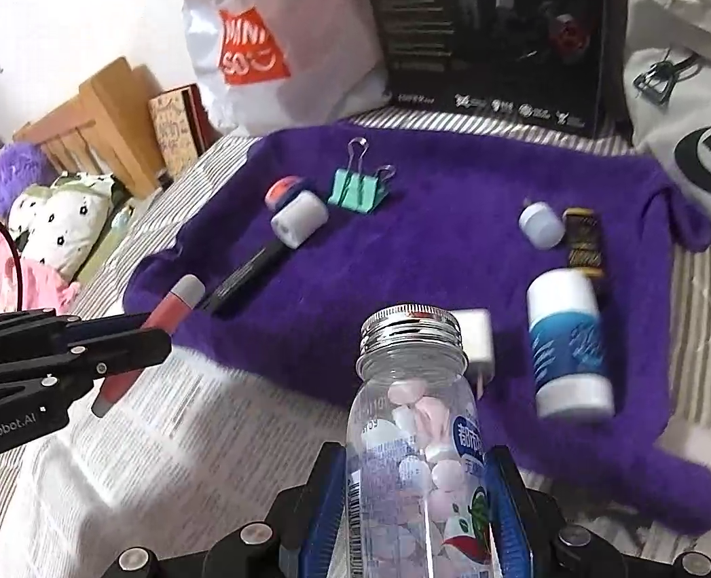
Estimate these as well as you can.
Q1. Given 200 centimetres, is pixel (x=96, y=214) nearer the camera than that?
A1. Yes.

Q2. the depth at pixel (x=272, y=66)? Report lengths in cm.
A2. 36.0 centimetres.

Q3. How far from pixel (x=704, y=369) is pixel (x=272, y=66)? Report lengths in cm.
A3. 42.4 centimetres.

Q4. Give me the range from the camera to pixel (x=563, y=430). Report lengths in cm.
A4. 14.6 centimetres.

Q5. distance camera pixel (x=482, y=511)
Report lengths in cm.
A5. 8.3 centimetres.

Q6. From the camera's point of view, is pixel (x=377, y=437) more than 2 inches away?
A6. Yes.

